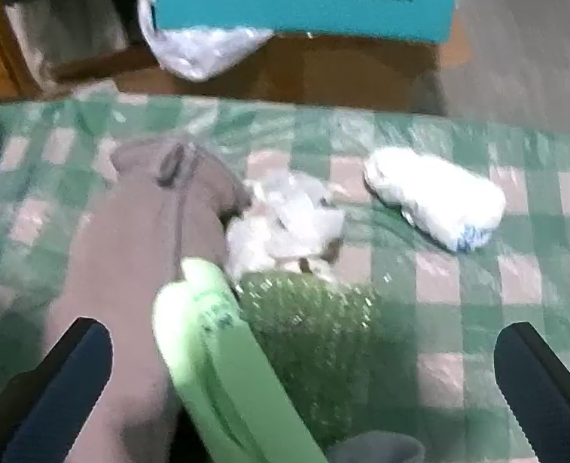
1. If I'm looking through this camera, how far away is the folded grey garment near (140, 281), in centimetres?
24.4 centimetres
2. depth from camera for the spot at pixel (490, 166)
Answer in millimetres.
319 millimetres
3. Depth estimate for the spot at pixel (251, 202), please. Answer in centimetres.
30.8 centimetres
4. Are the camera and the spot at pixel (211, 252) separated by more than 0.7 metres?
nope
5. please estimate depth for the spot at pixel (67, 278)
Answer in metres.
0.249 metres
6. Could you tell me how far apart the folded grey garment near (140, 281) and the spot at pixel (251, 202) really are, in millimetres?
98 millimetres
